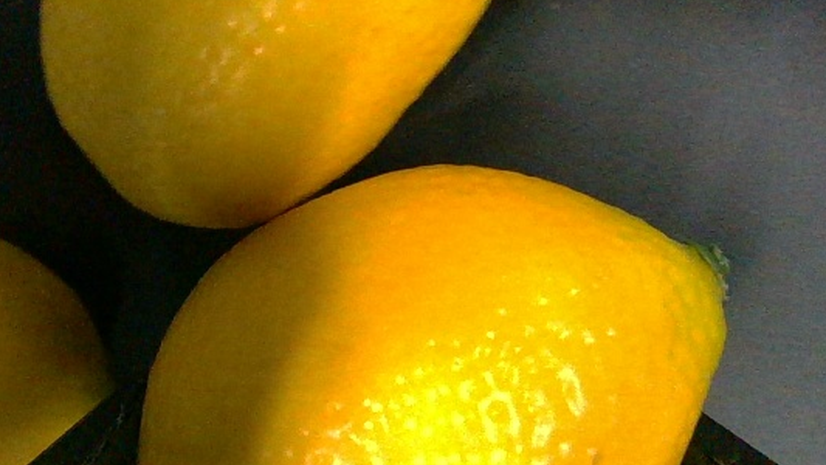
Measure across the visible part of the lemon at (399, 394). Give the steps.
True size ≈ 6.8 cm
Opposite edges: (146, 394), (705, 394)
Size in pixels = 705 − 146 = 559 px
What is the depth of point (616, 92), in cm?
10.7
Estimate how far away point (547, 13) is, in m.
0.107
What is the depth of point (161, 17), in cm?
6.7
